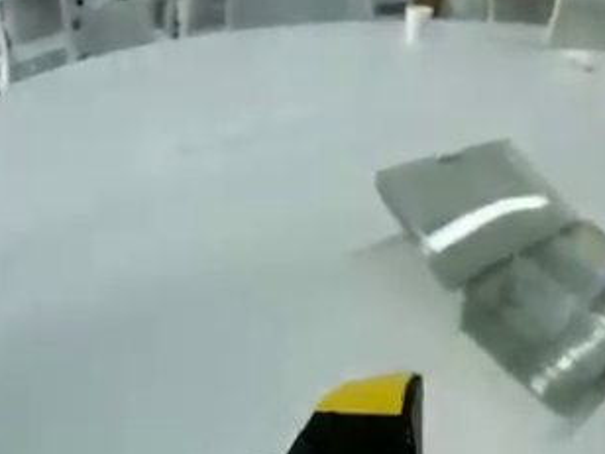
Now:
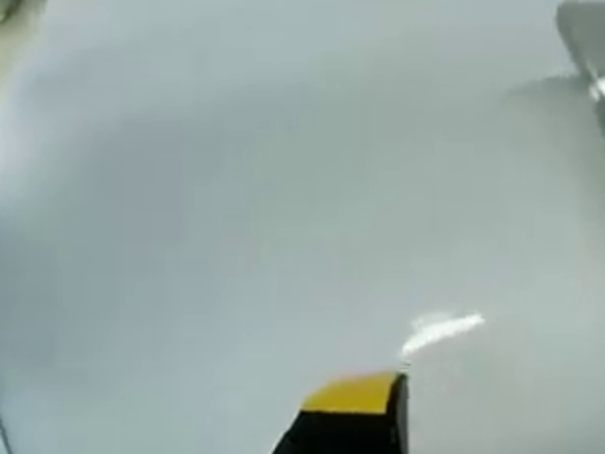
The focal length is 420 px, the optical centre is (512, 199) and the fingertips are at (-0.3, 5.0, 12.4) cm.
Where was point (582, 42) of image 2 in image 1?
[401, 203]
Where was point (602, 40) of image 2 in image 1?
[418, 196]
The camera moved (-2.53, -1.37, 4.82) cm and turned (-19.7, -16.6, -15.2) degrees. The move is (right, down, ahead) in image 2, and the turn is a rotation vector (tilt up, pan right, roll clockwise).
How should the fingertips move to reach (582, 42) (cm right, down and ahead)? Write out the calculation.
Match in image 1: (401, 203)
Lens distortion: too large to triangulate
Estimated depth: about 26.9 cm
Right of the camera: about 4.8 cm
Down from the camera: about -10.7 cm
From the fingertips = (right, down, depth) - fingertips = (4.8, -10.7, 26.9) - (-0.3, 5.0, 12.4) = (5.1, -15.7, 14.5) cm
If I closed now, would that point be between the fingertips? no
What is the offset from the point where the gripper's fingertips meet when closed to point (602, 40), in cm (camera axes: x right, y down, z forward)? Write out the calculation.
Match in image 1: (418, 196)
Lens distortion: too large to triangulate
Estimated depth: about 27.7 cm
Right of the camera: about 6.3 cm
Down from the camera: about -11.2 cm
From the fingertips = (right, down, depth) - fingertips = (6.3, -11.2, 27.7) - (-0.3, 5.0, 12.4) = (6.6, -16.2, 15.3) cm
If I closed now, would that point be between the fingertips? no
